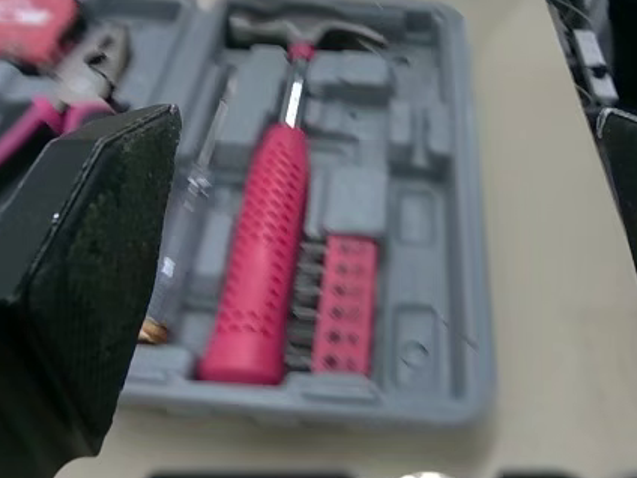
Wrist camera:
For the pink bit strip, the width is 17 millimetres.
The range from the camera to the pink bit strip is 177 millimetres.
